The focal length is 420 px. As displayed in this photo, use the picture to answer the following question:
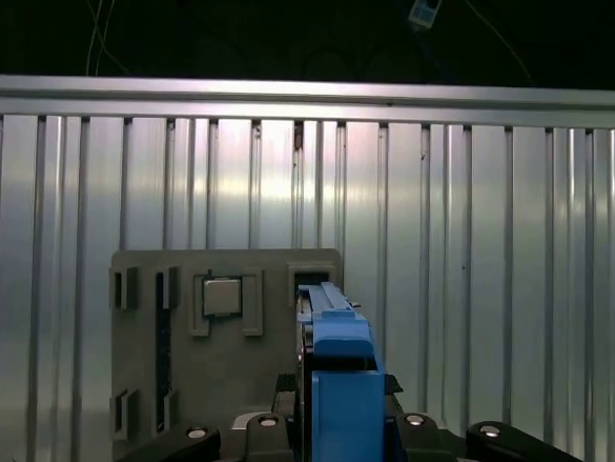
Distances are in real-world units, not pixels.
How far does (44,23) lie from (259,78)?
66.2cm

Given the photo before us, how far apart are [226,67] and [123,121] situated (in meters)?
0.917

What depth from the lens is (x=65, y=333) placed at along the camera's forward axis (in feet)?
1.249

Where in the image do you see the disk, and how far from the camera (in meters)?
(341, 379), 0.120 meters

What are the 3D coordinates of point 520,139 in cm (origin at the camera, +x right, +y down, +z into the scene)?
(20.5, -8.8, 39.8)

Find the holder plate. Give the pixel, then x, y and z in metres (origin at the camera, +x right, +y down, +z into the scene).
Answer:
(226, 375), at (-0.073, 0.130, 0.375)

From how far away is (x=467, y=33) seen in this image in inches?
49.32

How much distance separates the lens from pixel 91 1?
1.227m

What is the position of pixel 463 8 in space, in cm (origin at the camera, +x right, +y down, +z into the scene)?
(47.1, -67.2, 125.4)

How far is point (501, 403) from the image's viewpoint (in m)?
0.389

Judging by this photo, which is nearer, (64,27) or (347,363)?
(347,363)

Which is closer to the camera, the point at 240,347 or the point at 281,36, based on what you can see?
the point at 240,347

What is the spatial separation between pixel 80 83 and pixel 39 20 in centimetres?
113.5

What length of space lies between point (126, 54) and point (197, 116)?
3.353 feet

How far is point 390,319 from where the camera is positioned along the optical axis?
389 mm

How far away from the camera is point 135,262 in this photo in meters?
0.375

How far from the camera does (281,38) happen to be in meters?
1.230

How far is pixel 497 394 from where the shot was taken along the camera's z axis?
0.389 meters

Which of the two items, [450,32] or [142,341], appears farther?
[450,32]
